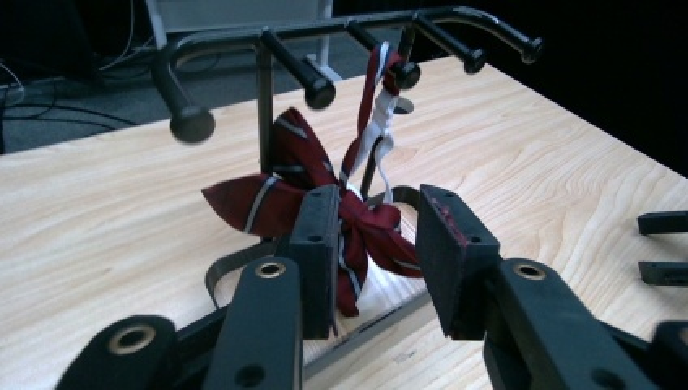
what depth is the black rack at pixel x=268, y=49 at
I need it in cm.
15.1 cm

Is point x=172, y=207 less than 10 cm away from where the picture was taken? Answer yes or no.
No

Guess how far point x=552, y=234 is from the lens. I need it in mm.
352 mm

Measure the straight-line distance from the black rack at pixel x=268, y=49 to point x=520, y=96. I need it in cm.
51.3 cm

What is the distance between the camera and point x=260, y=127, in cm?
19.2 cm

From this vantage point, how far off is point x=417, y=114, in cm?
47.6 cm

